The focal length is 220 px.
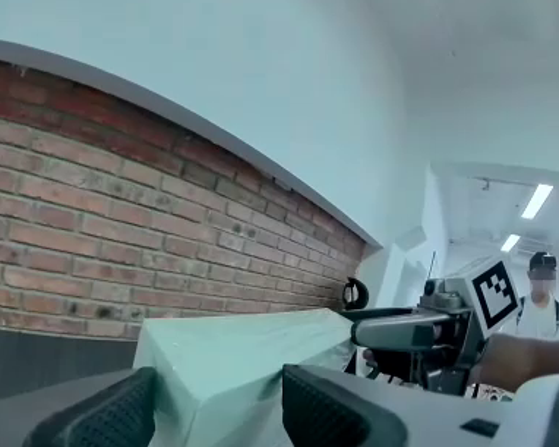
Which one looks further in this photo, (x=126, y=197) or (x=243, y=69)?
(x=243, y=69)

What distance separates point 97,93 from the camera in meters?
0.424

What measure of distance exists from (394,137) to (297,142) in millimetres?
1103

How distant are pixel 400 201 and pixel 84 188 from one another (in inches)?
68.92

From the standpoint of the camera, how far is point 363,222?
125.1cm

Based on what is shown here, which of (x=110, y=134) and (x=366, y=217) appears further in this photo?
(x=366, y=217)

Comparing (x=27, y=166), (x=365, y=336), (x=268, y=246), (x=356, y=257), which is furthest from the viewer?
(x=356, y=257)

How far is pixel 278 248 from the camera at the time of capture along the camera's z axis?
96.6 centimetres

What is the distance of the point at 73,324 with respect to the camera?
1.284 feet

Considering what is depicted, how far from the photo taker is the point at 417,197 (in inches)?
58.67

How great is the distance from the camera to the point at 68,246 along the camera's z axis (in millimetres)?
393

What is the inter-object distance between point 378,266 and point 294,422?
5.322ft

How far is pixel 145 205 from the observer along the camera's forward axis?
548 millimetres

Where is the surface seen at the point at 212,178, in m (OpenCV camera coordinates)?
(-0.214, -0.154, 0.706)

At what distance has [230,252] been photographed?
0.780 metres

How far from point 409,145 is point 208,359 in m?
2.003

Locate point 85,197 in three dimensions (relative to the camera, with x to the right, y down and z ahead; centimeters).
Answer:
(-48.0, -8.6, 42.6)

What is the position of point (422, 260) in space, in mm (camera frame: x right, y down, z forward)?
(1573, 351, 2316)

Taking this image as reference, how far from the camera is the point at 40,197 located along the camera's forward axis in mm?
340

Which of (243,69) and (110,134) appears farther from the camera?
(243,69)

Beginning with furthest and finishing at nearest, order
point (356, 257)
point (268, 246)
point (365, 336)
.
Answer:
point (356, 257) → point (268, 246) → point (365, 336)

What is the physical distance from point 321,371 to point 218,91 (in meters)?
0.655

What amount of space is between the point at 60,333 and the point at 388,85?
2173 millimetres
